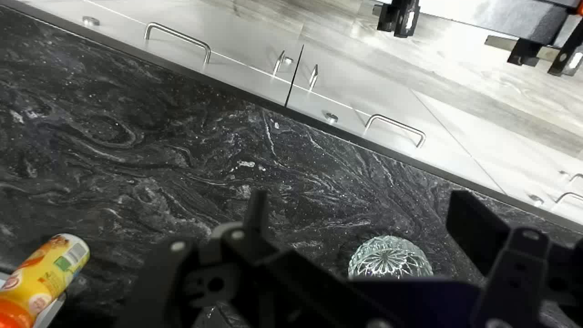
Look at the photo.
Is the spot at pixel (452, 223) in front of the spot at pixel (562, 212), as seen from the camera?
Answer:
Yes
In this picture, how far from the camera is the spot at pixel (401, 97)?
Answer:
It's roughly 18.1 inches from the lens.
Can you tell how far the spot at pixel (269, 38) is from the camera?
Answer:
Estimated at 17.2 inches.
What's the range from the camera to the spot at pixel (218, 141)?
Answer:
That's 18.7 inches.
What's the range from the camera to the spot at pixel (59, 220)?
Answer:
Its depth is about 21.2 inches.
